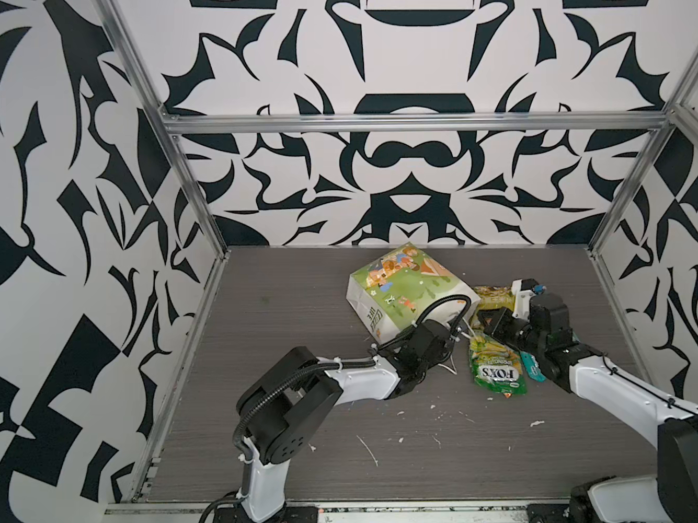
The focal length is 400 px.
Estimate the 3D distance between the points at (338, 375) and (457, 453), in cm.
43.9
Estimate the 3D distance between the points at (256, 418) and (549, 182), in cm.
98.6
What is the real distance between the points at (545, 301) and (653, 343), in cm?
52.1
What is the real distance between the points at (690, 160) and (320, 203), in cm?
92.3
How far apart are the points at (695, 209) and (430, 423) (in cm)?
75.9
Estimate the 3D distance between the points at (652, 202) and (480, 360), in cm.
62.5
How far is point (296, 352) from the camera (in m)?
0.537
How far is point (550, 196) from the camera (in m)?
1.143
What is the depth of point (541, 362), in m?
0.676
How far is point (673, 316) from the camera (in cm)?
94.2
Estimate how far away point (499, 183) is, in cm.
111.3
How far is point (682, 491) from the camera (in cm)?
44.2
